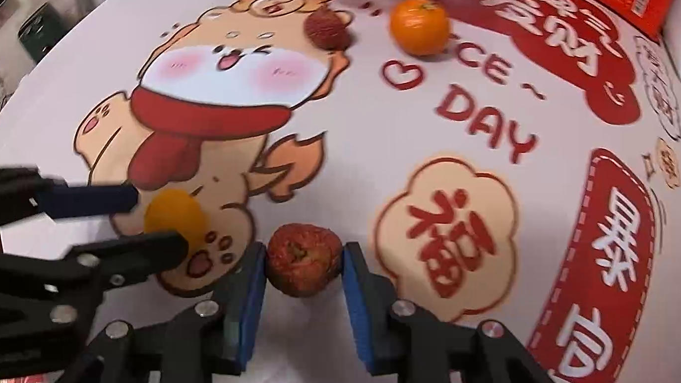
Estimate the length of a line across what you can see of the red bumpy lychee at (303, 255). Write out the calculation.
Real size: about 3.0 cm
Edges: (300, 297), (306, 223)
Size in the image = sqrt((306 - 300)^2 + (297 - 223)^2) = 74 px
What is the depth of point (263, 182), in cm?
16.8
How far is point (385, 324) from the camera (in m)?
0.07
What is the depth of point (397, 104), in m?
0.18
